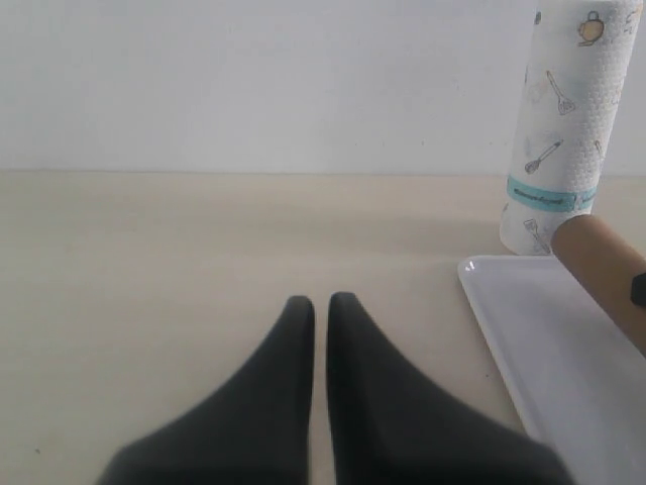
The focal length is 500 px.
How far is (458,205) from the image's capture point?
618 millimetres

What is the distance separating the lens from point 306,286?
46.6 cm

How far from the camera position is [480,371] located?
37.3 centimetres

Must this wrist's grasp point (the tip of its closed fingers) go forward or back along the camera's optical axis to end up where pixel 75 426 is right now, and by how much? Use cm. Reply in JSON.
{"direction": "forward", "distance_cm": 21.1}

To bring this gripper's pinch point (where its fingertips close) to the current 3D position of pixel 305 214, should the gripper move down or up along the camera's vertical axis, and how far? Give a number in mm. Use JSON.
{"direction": "up", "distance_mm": 38}

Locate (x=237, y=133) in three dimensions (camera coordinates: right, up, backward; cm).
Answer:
(-11.4, 11.7, -67.7)

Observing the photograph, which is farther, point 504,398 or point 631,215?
point 631,215

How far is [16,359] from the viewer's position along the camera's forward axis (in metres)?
0.385

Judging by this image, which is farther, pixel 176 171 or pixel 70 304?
pixel 176 171

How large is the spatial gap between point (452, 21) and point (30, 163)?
0.598 m

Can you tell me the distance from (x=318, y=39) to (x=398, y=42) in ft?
0.321

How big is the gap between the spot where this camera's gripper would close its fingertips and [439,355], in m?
0.292

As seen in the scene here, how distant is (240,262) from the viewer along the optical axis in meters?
0.505

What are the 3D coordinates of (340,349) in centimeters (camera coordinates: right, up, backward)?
(0.4, -2.4, -9.1)

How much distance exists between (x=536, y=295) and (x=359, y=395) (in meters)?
0.427

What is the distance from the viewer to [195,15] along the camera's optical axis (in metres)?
0.602

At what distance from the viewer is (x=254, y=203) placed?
2.043 ft

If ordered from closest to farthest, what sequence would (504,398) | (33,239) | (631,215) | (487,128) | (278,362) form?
1. (278,362)
2. (504,398)
3. (33,239)
4. (631,215)
5. (487,128)

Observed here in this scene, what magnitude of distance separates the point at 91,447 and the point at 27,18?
20.79 inches

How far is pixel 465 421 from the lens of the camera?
0.212 feet

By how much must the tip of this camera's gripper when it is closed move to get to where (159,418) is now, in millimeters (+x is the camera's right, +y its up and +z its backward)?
(-110, -101, -217)

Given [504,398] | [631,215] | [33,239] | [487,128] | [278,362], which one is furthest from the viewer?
[487,128]

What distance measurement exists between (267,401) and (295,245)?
0.465 m

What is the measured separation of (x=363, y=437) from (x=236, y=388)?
2.3 centimetres

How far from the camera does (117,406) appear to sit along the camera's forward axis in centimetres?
34.5

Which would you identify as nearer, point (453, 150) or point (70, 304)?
point (70, 304)

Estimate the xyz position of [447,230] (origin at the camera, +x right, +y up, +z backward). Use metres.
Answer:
(0.143, -0.012, -0.561)
